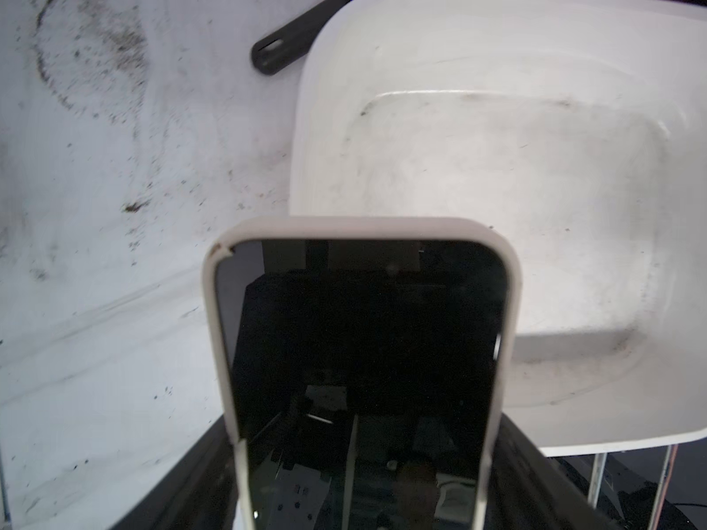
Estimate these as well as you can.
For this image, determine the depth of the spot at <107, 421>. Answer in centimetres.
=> ~28.5 cm.
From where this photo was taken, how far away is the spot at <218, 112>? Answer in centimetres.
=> ~24.6 cm.
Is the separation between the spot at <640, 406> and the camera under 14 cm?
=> No.
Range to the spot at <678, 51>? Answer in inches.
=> ~7.5 in.
